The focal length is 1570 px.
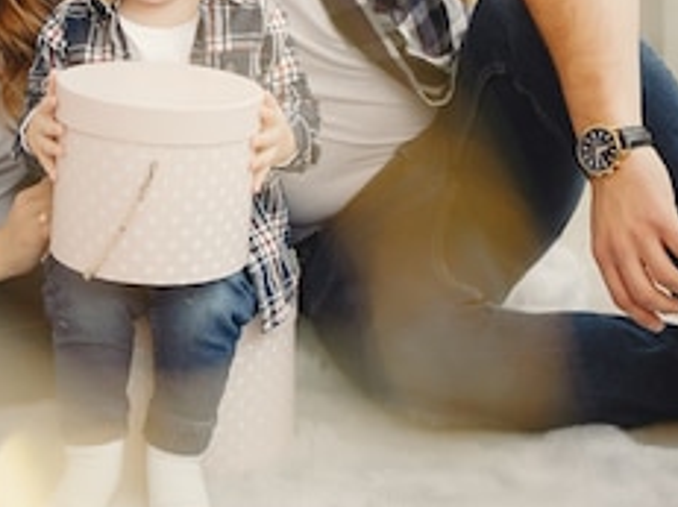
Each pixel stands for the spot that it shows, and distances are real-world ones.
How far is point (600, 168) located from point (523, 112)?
19 centimetres

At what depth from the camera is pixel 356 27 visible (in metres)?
1.58

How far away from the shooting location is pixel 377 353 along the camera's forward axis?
1539mm

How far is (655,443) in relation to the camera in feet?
4.95

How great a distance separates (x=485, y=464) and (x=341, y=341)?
0.73 ft

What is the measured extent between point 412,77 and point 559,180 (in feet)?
0.60

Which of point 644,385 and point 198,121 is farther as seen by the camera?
point 644,385

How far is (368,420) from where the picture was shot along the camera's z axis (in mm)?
1565

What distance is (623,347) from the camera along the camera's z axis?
1.51 m

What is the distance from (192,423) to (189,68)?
0.99 ft

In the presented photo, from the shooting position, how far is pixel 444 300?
1528 millimetres

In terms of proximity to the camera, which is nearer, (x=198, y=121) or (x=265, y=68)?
(x=198, y=121)

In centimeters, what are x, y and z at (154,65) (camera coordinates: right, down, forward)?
(-16, -16, 131)

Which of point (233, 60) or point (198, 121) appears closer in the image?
point (198, 121)

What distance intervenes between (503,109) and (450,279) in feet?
0.56

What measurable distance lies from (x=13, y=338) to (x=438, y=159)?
463 millimetres

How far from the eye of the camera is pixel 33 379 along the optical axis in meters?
1.59

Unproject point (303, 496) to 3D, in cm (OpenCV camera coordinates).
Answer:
(-3, 21, 137)

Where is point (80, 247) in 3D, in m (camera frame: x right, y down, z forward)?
(-0.21, 0.00, 1.28)

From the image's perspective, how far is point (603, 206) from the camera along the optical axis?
52.5 inches

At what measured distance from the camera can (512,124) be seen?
4.97 ft
